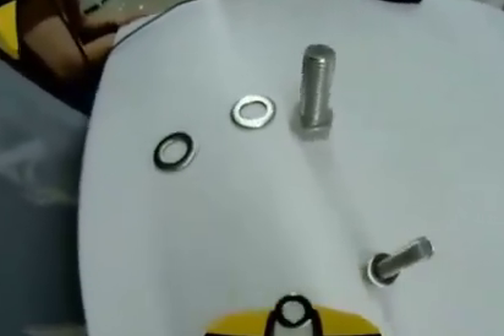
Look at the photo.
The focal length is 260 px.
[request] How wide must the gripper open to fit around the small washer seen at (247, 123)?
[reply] 0.035 m
